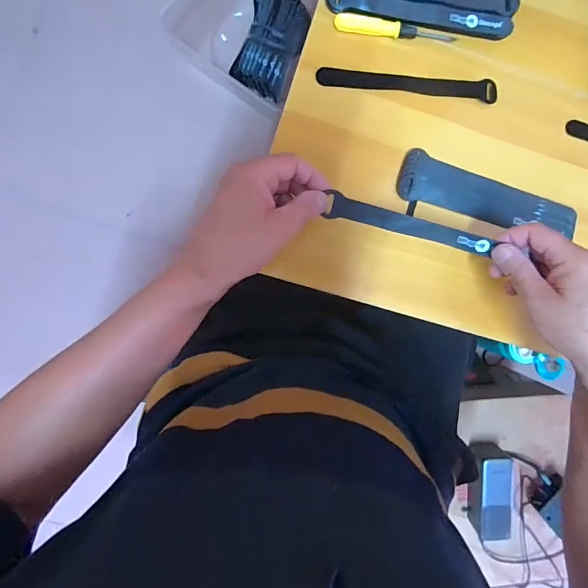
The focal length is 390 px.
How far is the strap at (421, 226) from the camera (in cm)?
35.5
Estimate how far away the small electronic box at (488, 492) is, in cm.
63.4
